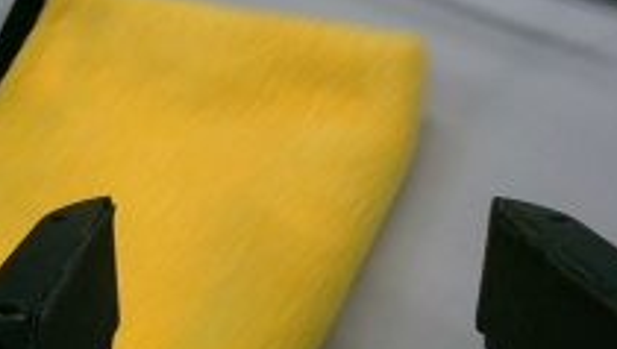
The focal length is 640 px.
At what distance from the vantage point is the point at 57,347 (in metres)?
0.070

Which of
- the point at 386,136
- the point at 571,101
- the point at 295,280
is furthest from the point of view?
the point at 571,101

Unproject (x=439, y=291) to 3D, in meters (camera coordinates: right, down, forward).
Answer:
(0.033, 0.030, 0.167)

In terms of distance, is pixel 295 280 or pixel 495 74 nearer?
pixel 295 280

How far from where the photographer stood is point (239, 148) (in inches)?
7.00

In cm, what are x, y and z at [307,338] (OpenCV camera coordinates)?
(-0.1, 3.7, 14.4)

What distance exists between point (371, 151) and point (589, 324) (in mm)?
99

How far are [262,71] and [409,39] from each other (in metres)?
0.043

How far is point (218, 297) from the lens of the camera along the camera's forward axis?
0.496 ft

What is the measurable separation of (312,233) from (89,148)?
0.253ft

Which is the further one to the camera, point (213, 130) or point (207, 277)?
point (213, 130)

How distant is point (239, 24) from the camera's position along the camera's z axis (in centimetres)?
19.7

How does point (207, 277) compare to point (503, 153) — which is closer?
point (207, 277)

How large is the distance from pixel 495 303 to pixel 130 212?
0.106 metres

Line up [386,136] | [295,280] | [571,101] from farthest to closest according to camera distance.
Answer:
1. [571,101]
2. [386,136]
3. [295,280]

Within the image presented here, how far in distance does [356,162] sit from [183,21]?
0.076 m

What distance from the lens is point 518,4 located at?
0.754 feet

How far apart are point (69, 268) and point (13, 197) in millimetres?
123

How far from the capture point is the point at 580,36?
0.217 m

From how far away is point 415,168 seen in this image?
0.192 meters

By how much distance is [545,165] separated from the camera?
0.614 feet

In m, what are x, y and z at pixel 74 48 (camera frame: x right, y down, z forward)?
(-0.079, -0.043, 0.210)

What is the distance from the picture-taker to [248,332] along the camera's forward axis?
14.5cm
